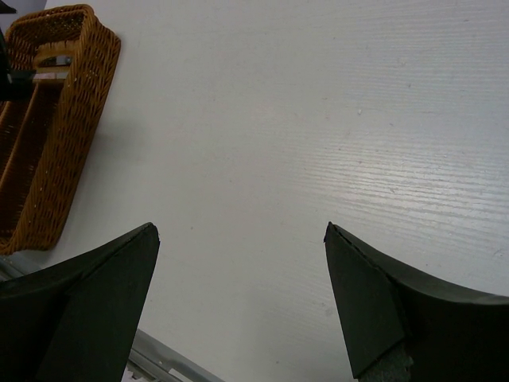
In this picture, the wicker tray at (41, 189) is left of the gripper or right? -> Left
What is the remaining forward travel for the fingers to reach the wicker tray, in millimeters? Roughly is fine. -> 203 mm
